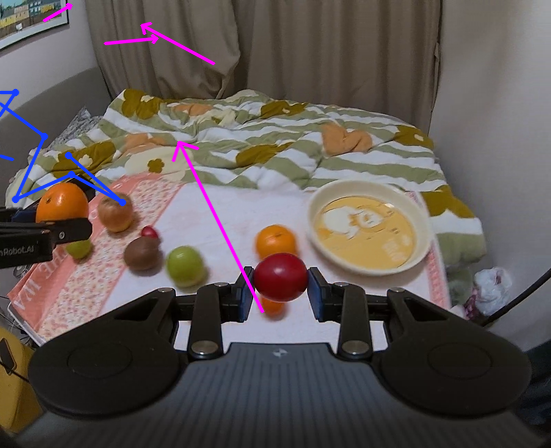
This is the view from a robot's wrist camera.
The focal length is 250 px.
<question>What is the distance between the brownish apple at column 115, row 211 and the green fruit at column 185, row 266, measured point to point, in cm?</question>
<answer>17.9 cm</answer>
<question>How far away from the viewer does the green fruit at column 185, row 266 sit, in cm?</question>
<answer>30.1 cm</answer>
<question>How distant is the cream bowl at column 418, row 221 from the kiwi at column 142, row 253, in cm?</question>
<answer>42.5 cm</answer>
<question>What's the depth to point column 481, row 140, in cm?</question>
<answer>72.8 cm</answer>
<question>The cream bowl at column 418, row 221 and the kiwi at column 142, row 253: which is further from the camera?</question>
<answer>The cream bowl</answer>
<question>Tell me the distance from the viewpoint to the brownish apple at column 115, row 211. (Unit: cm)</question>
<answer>36.4 cm</answer>
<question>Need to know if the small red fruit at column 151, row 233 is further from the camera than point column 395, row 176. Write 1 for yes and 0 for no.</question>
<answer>0</answer>
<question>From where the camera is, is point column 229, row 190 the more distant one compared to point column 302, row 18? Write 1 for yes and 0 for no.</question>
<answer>0</answer>
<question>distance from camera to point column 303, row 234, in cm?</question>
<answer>39.4 cm</answer>
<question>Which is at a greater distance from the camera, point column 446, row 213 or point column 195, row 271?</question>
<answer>Point column 446, row 213</answer>
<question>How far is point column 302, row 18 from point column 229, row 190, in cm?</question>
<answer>118.6 cm</answer>
